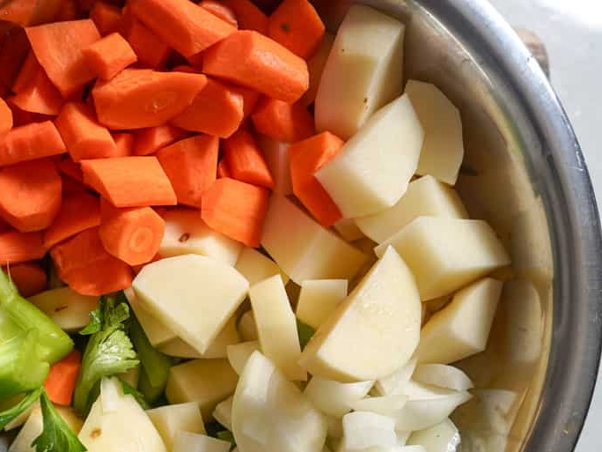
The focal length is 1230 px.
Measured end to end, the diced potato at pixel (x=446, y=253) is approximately 40 mm.
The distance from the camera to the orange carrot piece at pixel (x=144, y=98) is 379 mm.
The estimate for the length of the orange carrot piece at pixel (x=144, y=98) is 35 mm.
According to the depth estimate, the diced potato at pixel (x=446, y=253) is 370 mm from the camera.
